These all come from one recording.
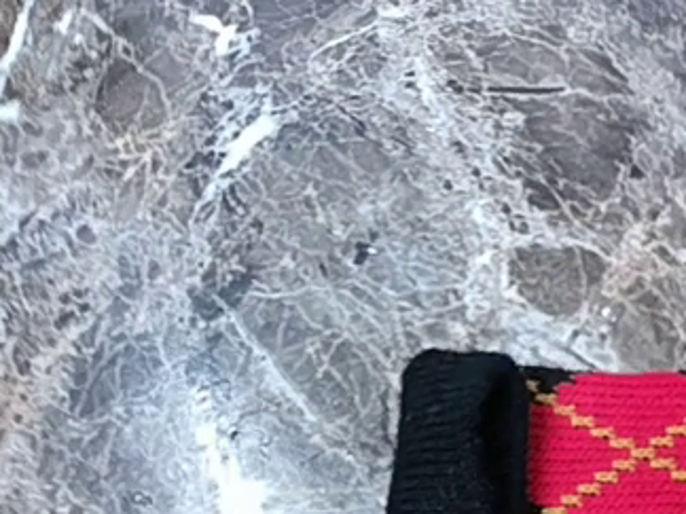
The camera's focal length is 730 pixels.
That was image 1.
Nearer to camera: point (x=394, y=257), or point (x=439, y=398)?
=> Point (x=439, y=398) sits closer.
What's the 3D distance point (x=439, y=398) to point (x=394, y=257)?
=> Roughly 1.5 inches.
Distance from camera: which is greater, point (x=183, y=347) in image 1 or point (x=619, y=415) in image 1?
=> Point (x=183, y=347) in image 1.
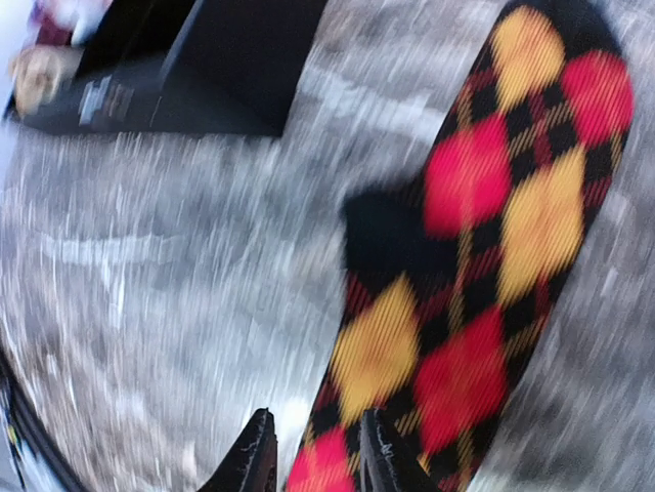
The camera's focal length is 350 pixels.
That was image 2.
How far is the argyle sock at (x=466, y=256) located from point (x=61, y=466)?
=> 15.7 inches
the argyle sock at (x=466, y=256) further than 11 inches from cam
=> Nope.
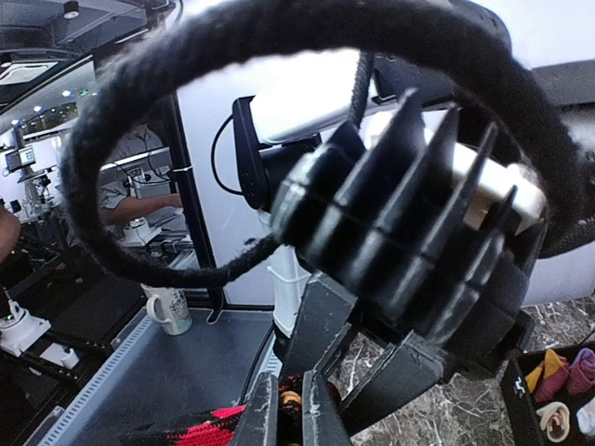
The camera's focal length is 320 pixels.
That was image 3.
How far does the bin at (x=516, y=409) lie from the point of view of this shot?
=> Roughly 13.1 inches.
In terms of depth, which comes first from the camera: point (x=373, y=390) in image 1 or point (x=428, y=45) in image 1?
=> point (x=373, y=390) in image 1
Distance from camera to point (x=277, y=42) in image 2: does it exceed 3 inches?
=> Yep.
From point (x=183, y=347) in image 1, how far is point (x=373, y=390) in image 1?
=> approx 1.6 inches
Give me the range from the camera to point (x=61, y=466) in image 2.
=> 9.4 inches from the camera.
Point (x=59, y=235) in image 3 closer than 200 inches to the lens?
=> Yep.
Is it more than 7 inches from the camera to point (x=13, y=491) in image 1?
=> Nope.
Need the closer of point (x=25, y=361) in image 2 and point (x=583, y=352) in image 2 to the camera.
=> That would be point (x=583, y=352) in image 2.
